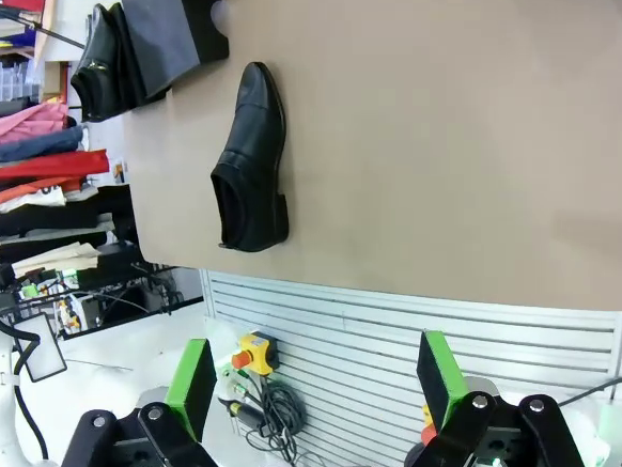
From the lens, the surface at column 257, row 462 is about 106 centimetres away.
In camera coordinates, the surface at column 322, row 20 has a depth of 46 centimetres.
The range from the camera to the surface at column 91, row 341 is 106 centimetres.
